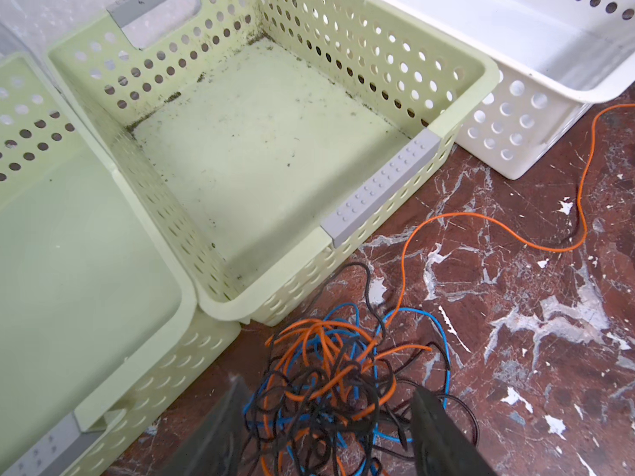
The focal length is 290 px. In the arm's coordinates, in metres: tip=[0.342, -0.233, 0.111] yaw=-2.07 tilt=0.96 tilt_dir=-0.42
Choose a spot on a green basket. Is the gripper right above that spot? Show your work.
Green basket: pixel (251, 122)
Where the gripper would land: (341, 403)
Error right in the image ≈ -0.084 m
Error up in the image ≈ 0.232 m
Image right, in the arm's axes = (cos(yaw), sin(yaw)) = (cos(-2.07), sin(-2.07)) = (-0.479, -0.878)
Image up, in the arm's axes = (-sin(yaw), cos(yaw)) = (0.878, -0.479)
Move = error right × image right + error up × image up = -0.084 × (-0.479, -0.878) + 0.232 × (0.878, -0.479) = (0.244, -0.037) m
New position = tip + move = (0.342, -0.233) + (0.244, -0.037) = (0.586, -0.270) m
Distance to move = √(0.244² + (-0.037)²) = 0.247 m
Lined up (within 0.02 m)? 0.247 ≥ 0.02, so no
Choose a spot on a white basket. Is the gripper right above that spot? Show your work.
White basket: pixel (573, 40)
Where the gripper would land: (341, 403)
Error right in the image ≈ 0.234 m
Error up in the image ≈ 0.293 m
Image right, in the arm's axes = (cos(yaw), sin(yaw)) = (cos(-2.07), sin(-2.07)) = (-0.479, -0.878)
Image up, in the arm's axes = (-sin(yaw), cos(yaw)) = (0.878, -0.479)
Move = error right × image right + error up × image up = 0.234 × (-0.479, -0.878) + 0.293 × (0.878, -0.479) = (0.145, -0.346) m
New position = tip + move = (0.342, -0.233) + (0.145, -0.346) = (0.487, -0.579) m
Distance to move = √(0.145² + (-0.346)²) = 0.375 m
Lined up (within 0.02 m)? 0.375 ≥ 0.02, so no
